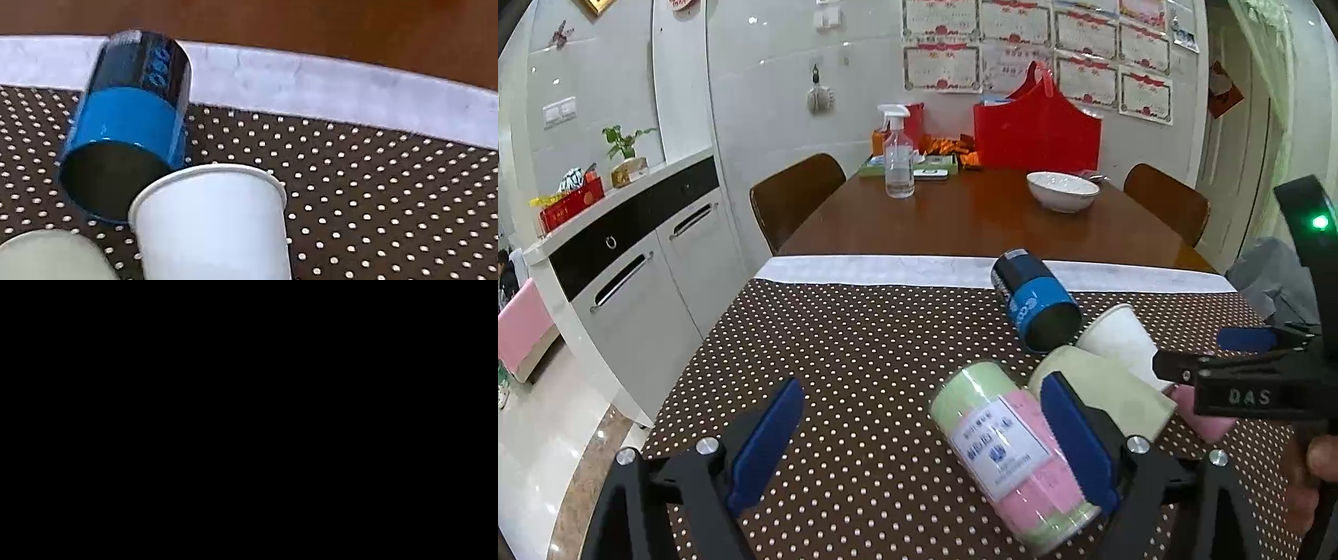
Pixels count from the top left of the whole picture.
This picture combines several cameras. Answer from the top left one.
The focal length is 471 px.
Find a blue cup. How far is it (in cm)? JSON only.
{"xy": [129, 123], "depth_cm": 23.1}
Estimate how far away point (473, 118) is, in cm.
31.2
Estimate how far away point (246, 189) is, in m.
0.20
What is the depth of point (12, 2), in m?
0.49
